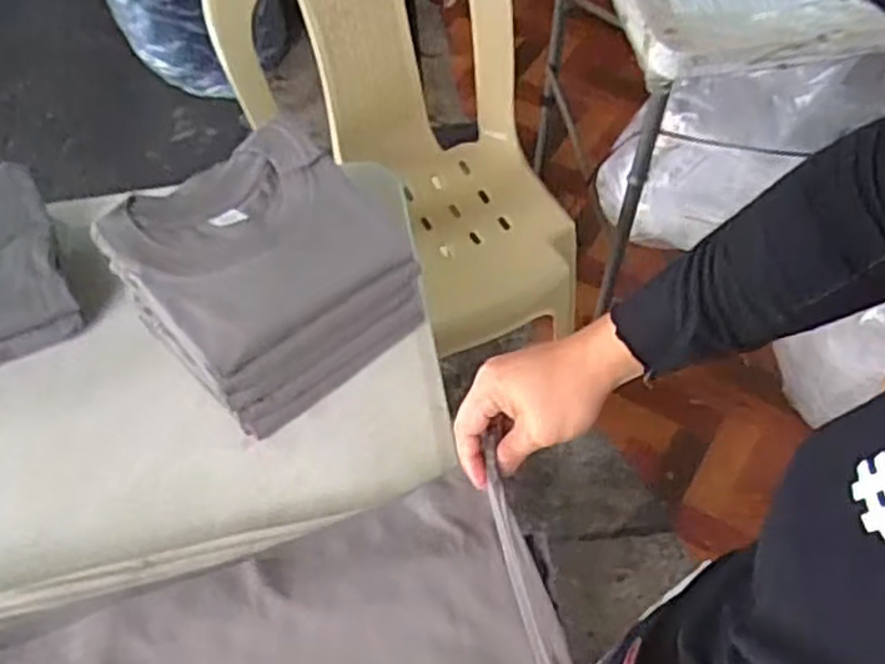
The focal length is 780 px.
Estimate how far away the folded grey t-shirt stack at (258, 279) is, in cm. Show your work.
Opposite edges: (165, 340), (388, 183)
Real span ≈ 23.9 cm
Span in the image = √((388 - 165)² + (340 - 183)²) = 273 px
Depth = focal length × real span / span in the image = 780 × 23.9 / 273 = 68.3 cm
